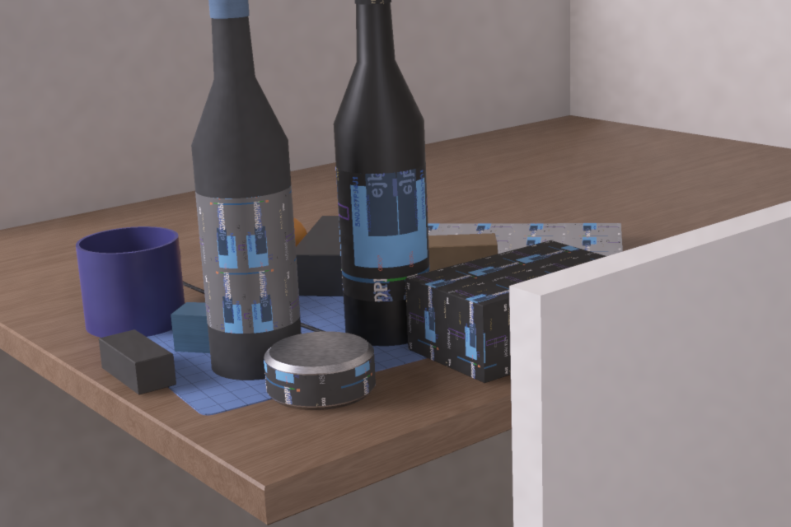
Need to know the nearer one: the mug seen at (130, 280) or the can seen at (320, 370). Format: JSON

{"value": "can"}

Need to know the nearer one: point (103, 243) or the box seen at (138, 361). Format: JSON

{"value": "box seen at (138, 361)"}

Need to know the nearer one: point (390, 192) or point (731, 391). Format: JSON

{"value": "point (731, 391)"}

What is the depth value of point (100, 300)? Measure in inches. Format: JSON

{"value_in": 43.5}

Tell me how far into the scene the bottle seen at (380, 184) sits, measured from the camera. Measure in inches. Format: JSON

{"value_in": 40.3}

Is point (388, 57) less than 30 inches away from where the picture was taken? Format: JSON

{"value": false}

